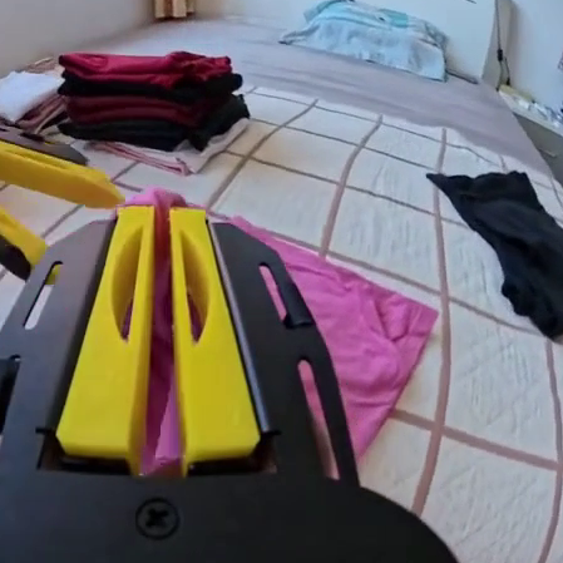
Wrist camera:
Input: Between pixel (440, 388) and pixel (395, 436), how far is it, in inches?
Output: Somewhere around 3.5 inches.
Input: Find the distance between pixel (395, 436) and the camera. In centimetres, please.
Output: That's 35.2 centimetres.
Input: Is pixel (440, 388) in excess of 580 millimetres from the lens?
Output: no
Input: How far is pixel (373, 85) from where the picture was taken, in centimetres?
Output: Its depth is about 121.2 centimetres.
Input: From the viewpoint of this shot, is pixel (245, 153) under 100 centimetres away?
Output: yes
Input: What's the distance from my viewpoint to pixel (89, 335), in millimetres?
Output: Estimated at 69 millimetres.
